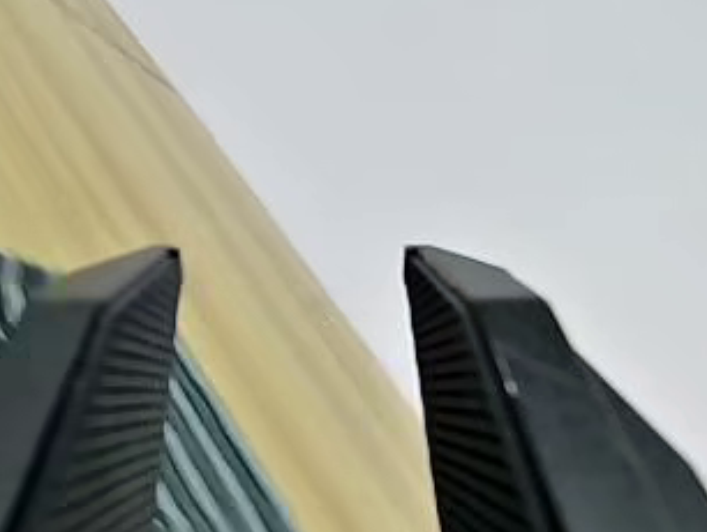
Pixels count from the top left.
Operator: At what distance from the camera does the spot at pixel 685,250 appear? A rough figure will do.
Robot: 70 cm
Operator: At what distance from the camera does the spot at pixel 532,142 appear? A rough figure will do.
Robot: 73 cm
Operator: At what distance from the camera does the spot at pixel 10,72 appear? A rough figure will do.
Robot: 45 cm
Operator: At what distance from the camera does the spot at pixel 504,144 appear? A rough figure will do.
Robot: 73 cm
